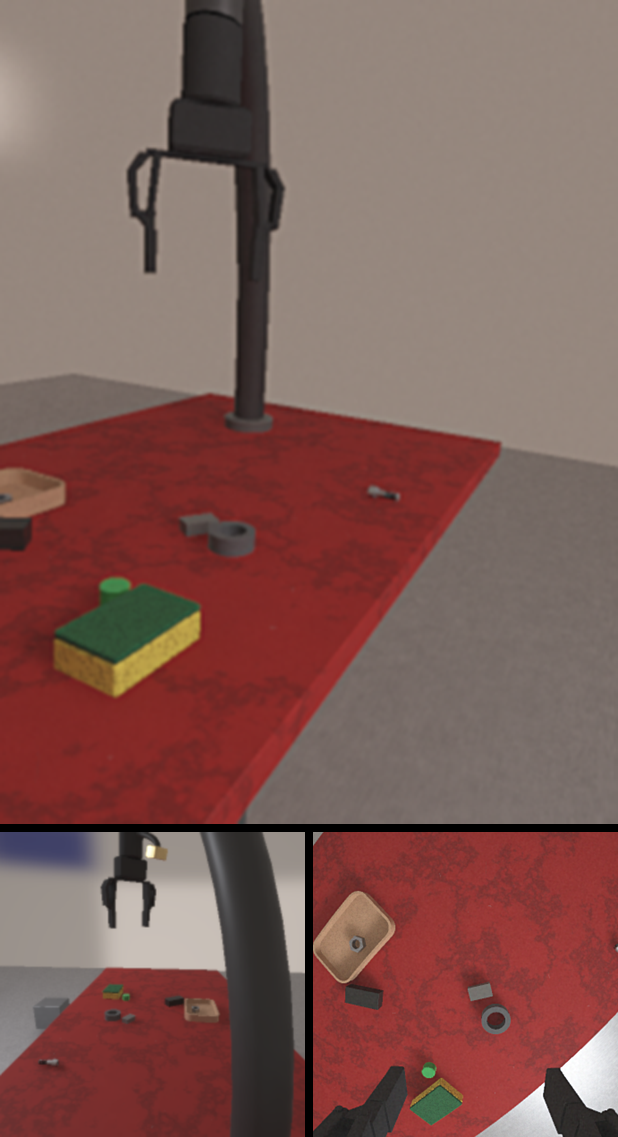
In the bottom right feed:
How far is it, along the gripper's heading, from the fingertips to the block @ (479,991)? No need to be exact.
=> about 27 cm
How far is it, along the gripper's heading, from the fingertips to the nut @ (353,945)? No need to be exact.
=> about 27 cm
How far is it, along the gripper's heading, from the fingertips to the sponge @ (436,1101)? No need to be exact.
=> about 26 cm
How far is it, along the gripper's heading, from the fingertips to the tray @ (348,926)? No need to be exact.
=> about 27 cm
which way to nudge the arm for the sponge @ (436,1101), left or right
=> left
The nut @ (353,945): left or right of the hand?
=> left
